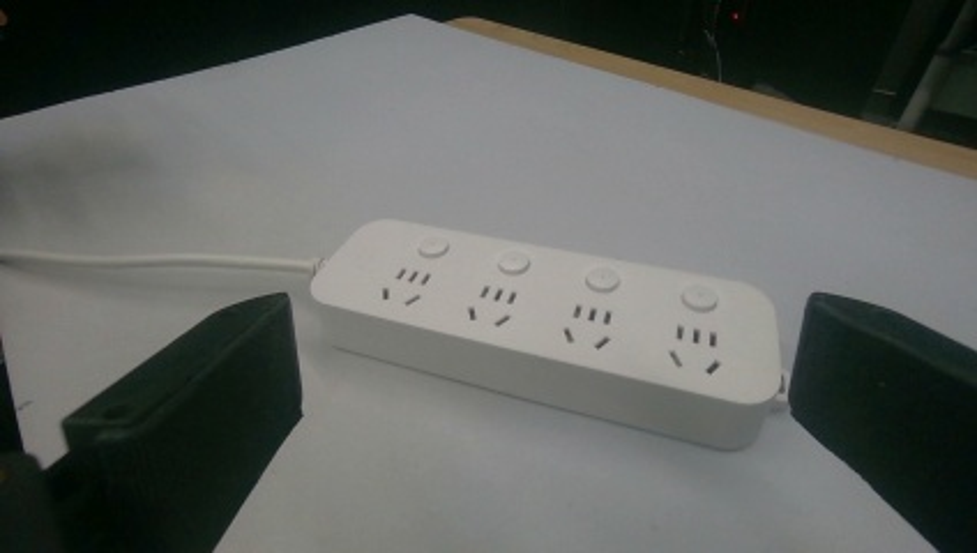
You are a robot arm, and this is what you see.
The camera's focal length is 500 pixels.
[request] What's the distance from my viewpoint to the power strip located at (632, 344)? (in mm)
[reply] I'd estimate 196 millimeters.
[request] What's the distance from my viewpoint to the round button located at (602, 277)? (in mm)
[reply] I'd estimate 226 millimeters.
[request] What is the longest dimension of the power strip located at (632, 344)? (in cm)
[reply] I make the power strip located at (632, 344) about 19.9 centimeters.
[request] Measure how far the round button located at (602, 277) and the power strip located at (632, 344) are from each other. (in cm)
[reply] Roughly 4.0 centimeters in a straight line.
